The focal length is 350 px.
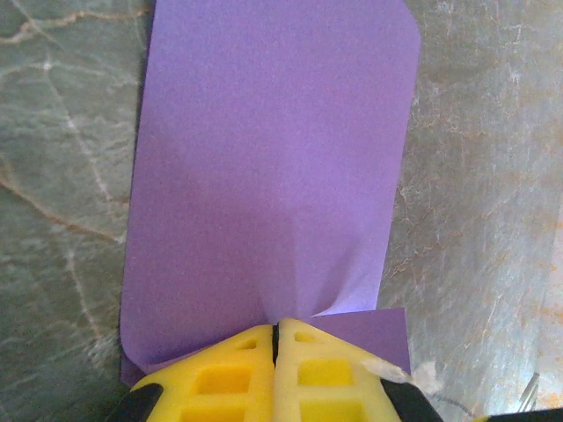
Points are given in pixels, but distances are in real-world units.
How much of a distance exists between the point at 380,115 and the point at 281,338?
0.273ft

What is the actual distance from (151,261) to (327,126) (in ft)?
0.202

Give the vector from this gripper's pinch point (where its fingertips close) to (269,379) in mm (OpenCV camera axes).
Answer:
(-3, -4, -30)

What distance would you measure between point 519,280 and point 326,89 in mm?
352

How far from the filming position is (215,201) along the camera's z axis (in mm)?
77

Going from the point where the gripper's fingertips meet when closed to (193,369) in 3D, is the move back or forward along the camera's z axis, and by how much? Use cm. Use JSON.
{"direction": "back", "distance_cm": 2.6}

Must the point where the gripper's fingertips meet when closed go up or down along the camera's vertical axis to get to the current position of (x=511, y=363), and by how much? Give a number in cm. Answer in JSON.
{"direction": "down", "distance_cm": 12.9}

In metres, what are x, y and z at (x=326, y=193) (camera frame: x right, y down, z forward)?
(0.015, -0.005, 0.104)

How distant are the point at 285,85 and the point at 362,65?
37mm

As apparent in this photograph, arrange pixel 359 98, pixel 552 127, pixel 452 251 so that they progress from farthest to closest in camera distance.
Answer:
pixel 552 127, pixel 452 251, pixel 359 98

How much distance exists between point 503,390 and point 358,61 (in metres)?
0.399

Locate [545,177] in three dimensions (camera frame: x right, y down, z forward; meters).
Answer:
(0.299, -0.039, 0.381)

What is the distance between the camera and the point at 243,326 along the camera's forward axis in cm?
8.7

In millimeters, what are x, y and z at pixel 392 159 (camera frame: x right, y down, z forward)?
(44, -20, 131)

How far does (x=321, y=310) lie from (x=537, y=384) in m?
0.664

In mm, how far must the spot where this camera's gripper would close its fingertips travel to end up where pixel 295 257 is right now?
23

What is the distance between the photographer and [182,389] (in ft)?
0.200

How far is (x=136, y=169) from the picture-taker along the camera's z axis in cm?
6.4

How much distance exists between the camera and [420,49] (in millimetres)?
137

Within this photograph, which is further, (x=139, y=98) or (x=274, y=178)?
(x=274, y=178)

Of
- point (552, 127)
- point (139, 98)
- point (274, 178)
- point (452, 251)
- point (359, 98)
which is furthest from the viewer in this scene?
point (552, 127)

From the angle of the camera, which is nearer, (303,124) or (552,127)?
(303,124)

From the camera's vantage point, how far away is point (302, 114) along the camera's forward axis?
93 millimetres

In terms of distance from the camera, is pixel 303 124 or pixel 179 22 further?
pixel 303 124

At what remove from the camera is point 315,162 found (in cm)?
9.8

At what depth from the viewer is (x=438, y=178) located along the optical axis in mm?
166

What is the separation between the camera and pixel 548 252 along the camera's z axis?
472 millimetres
